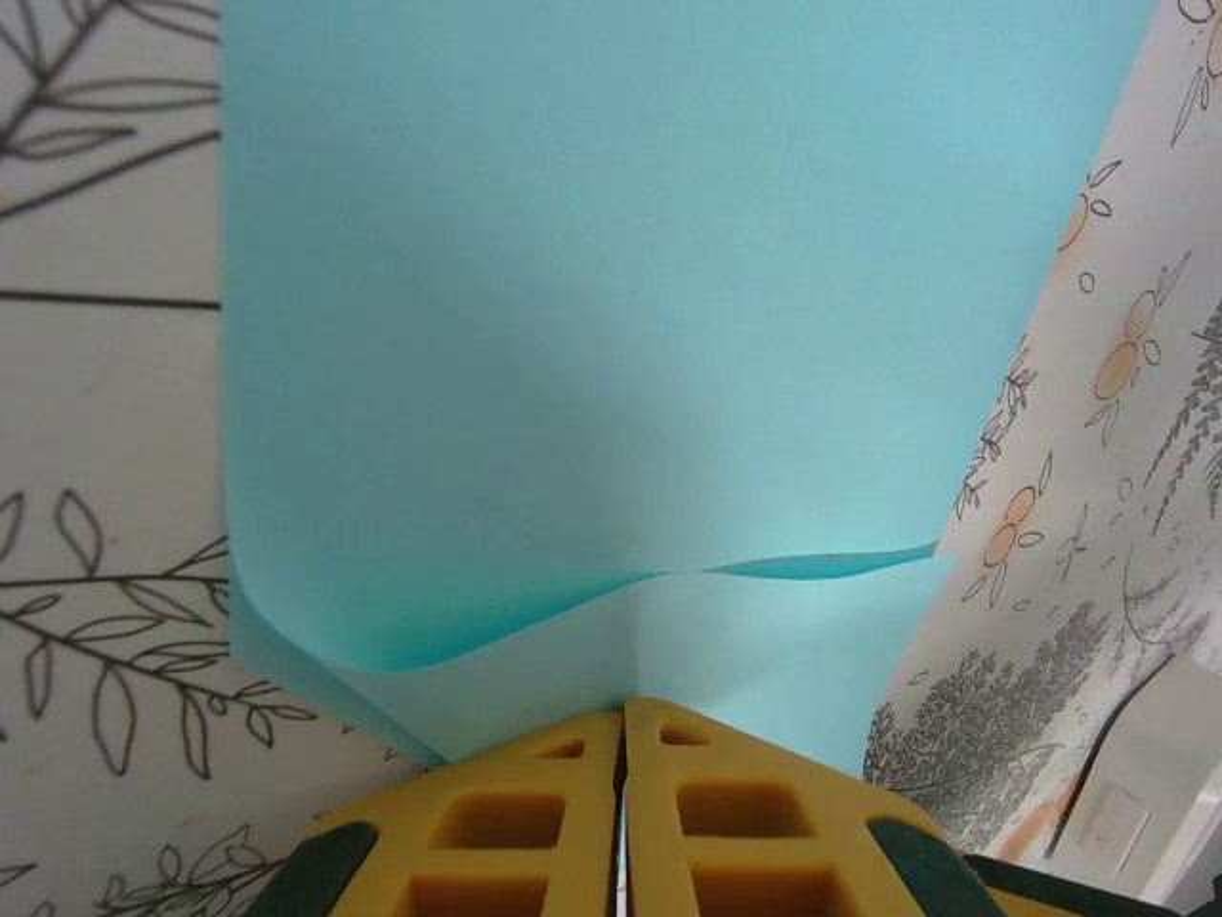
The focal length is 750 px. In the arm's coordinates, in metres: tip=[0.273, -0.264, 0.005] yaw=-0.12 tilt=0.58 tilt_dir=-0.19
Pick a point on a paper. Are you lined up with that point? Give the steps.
Paper: pixel (650, 287)
Spot straight below the gripper: (617, 737)
Offset right in the picture ~ 0.004 m
Offset up in the picture ~ 0.056 m
Picture right, in the arm's axes = (cos(yaw), sin(yaw)) = (cos(-0.12), sin(-0.12)) = (0.993, -0.120)
Picture up, in the arm's axes = (-sin(yaw), cos(yaw)) = (0.120, 0.993)
Move = offset right * picture right + offset up * picture up = 0.004 * (0.993, -0.120) + 0.056 * (0.120, 0.993) = (0.011, 0.055) m
Goal = tip + move = (0.273, -0.264) + (0.011, 0.055) = (0.284, -0.209) m
Length of the move = sqrt(0.011**2 + 0.055**2) = 0.056 m
Lined up (within 0.02 m)? 0.056 >= 0.02, so no
